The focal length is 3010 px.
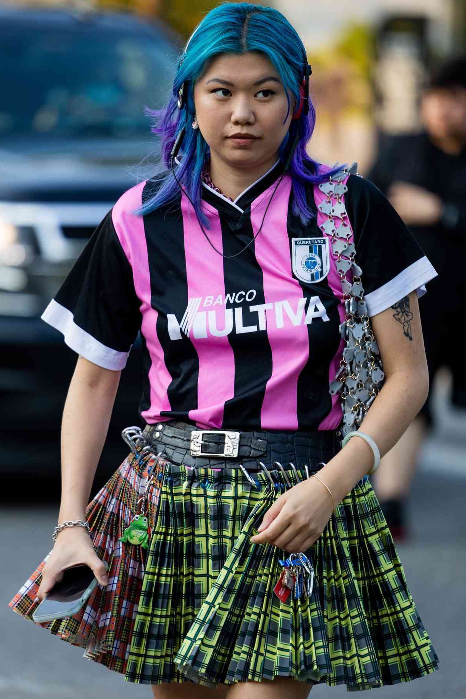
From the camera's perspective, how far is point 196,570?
556cm

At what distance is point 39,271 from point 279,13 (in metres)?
8.98

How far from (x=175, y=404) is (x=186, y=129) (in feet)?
1.77

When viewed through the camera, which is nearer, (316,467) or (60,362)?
(316,467)

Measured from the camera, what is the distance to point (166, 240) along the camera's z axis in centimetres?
570

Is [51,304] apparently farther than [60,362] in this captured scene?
No

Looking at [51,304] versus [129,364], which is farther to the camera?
[129,364]

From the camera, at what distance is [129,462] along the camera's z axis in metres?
5.89

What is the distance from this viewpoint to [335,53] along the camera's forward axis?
35.6 metres

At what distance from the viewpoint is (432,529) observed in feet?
46.8

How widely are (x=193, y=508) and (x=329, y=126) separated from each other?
30804mm

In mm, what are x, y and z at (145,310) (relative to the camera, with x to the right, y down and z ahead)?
(-168, -74, 5805)

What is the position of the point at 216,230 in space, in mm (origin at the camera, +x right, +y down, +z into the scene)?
(-31, -224, 5661)

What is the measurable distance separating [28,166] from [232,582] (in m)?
9.66

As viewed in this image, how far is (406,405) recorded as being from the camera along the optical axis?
554cm

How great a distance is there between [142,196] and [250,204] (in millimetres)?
260

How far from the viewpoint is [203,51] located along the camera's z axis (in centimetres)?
547

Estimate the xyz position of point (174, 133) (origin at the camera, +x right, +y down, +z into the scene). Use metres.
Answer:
(-0.12, -0.42, 5.90)

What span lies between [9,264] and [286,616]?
9.23m

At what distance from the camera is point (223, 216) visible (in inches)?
223

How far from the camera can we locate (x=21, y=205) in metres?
14.5
